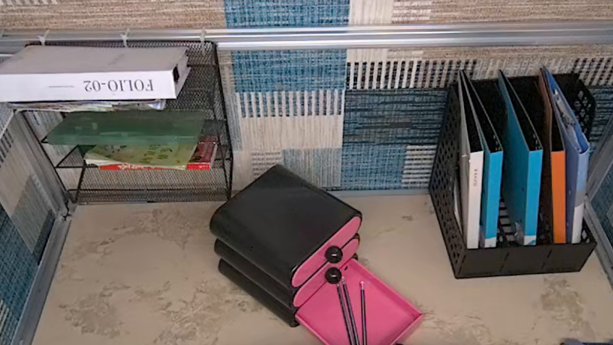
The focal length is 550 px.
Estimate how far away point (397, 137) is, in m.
1.167
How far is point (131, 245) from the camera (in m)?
1.159
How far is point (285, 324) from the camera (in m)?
0.998
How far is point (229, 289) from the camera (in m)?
1.069
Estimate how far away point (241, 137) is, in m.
1.150
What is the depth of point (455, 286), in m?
1.071
